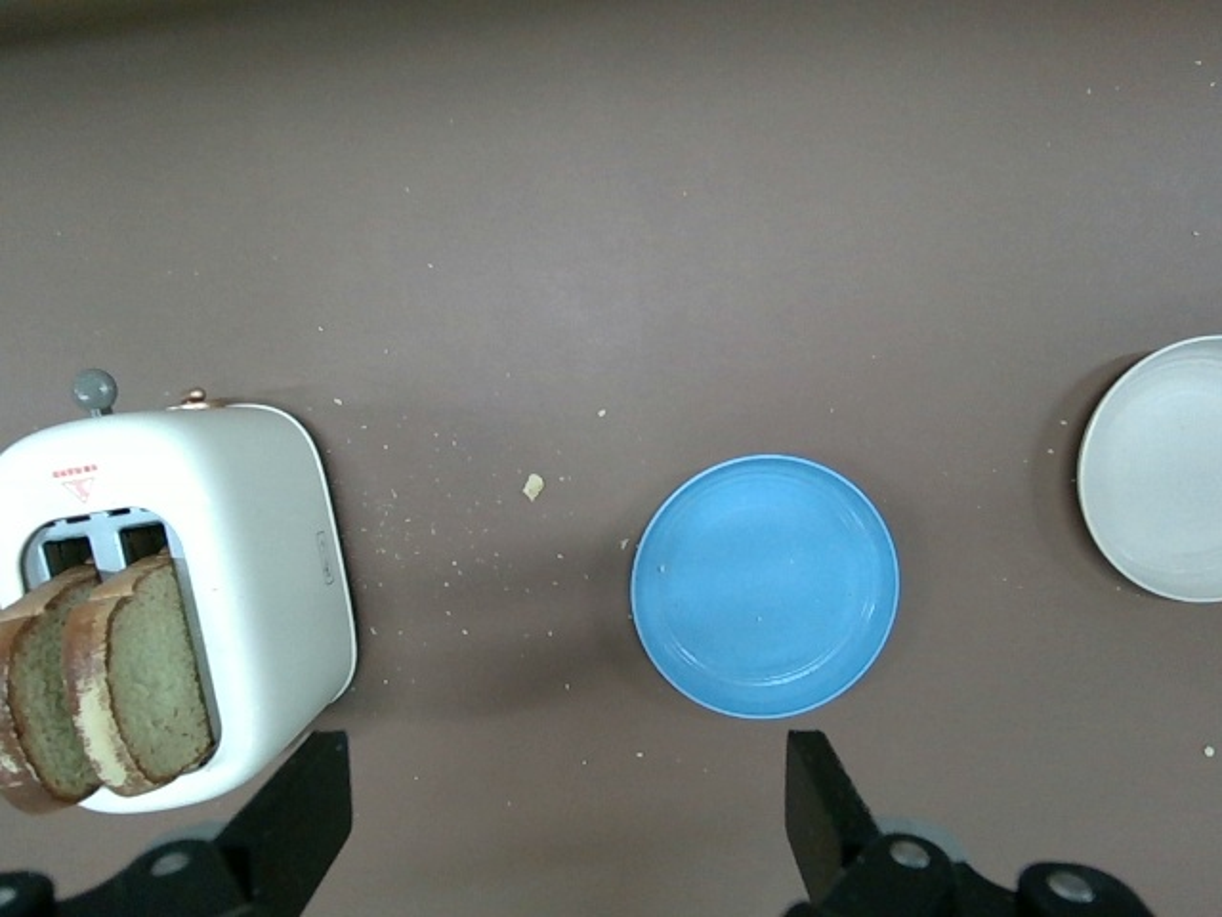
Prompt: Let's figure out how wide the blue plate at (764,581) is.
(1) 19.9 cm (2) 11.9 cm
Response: 1

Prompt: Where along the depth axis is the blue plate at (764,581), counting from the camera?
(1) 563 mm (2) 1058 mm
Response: 1

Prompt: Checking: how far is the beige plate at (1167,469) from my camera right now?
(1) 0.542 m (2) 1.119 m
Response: 1

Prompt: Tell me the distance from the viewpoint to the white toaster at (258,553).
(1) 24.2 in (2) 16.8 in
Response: 2

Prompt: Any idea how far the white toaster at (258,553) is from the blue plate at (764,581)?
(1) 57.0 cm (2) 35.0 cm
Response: 2

